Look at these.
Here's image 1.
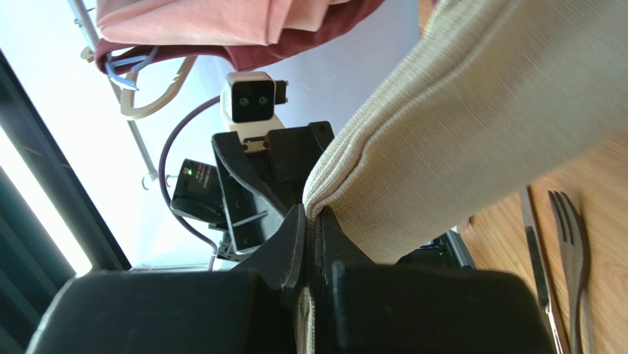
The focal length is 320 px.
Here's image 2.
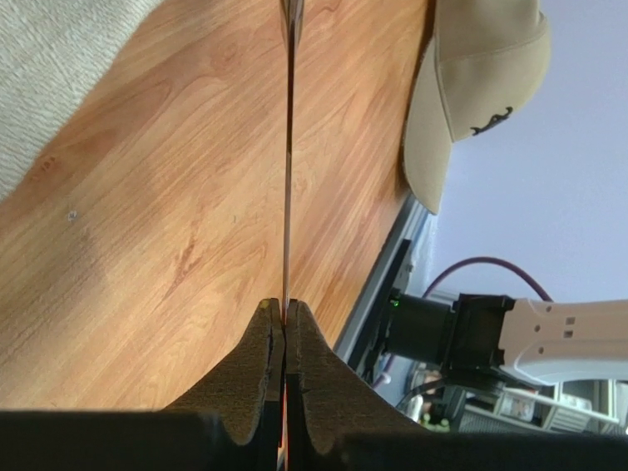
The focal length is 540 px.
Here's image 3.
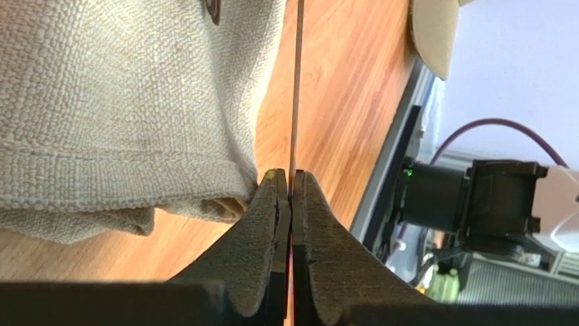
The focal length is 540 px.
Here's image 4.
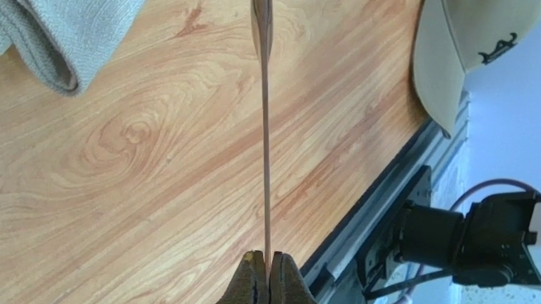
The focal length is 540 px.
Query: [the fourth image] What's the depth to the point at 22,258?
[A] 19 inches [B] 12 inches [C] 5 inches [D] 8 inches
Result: [D]
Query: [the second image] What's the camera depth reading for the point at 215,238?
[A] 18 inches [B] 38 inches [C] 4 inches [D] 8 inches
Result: [D]
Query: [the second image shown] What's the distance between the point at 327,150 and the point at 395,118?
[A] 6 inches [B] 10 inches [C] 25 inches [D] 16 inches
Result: [A]
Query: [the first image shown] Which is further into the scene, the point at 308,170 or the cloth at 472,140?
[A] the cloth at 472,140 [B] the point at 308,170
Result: [B]
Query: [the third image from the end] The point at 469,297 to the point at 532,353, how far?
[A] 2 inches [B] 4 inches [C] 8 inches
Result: [B]
